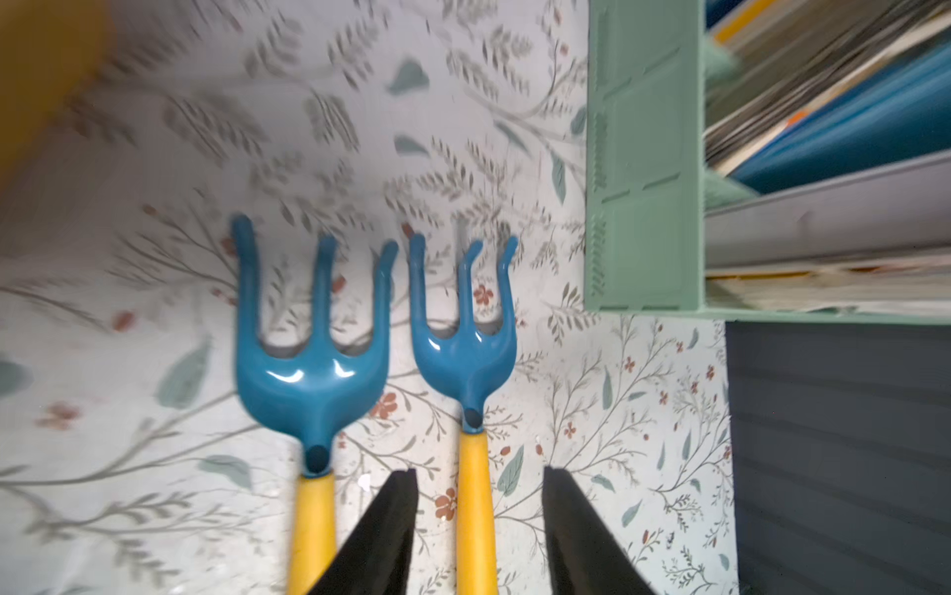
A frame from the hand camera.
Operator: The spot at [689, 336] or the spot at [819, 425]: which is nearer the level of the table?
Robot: the spot at [689, 336]
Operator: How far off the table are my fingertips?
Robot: ~11.1 cm
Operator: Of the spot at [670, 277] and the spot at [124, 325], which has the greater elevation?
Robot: the spot at [670, 277]
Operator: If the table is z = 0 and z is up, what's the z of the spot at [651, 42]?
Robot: ~5.7 cm
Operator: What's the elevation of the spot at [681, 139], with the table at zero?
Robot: ~7.7 cm
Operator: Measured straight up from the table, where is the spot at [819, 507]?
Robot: ~6.2 cm
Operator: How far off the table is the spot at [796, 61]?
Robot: ~12.0 cm
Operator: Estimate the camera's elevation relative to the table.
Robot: ~19.5 cm
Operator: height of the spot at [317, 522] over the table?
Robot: ~1.6 cm
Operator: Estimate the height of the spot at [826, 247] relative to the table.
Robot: ~12.4 cm
